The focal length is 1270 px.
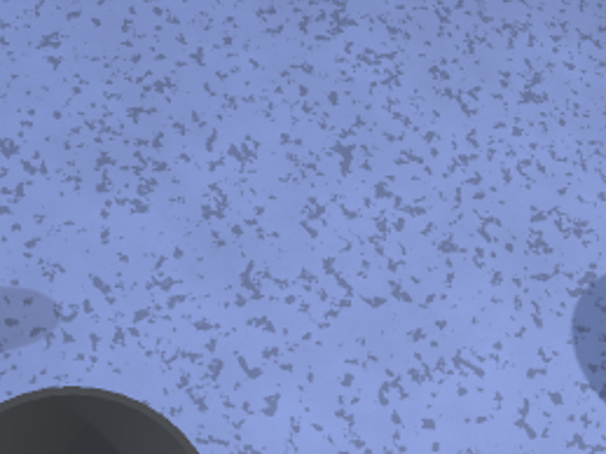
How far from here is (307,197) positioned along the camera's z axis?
23.11 inches

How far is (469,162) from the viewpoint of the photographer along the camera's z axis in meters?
0.619

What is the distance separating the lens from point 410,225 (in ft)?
1.935

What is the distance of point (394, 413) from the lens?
532 mm

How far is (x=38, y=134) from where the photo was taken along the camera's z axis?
57.6cm

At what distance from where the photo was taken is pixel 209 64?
0.621 m
